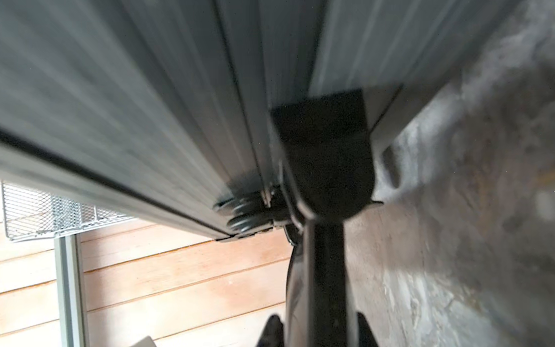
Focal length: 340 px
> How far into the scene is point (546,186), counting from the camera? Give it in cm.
~5.5 cm
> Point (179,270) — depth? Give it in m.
~0.669 m
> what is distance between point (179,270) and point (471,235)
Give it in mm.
~645 mm
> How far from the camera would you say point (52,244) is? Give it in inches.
~26.7 in
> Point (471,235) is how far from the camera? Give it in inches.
~3.3 in
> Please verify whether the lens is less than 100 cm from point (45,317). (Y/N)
Y
